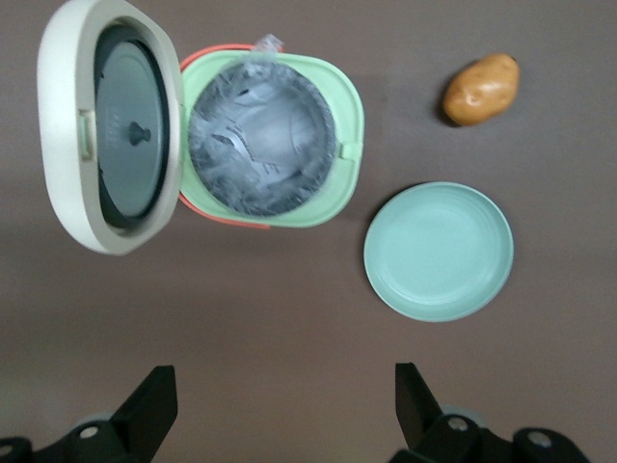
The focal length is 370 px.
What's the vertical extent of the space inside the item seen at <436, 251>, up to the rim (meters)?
0.017 meters
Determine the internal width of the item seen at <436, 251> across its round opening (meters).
0.188 meters
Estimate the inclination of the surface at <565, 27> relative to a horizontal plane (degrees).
0 degrees
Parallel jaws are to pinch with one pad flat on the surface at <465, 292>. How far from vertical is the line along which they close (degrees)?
20 degrees
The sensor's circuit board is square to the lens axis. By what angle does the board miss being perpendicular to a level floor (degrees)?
75 degrees
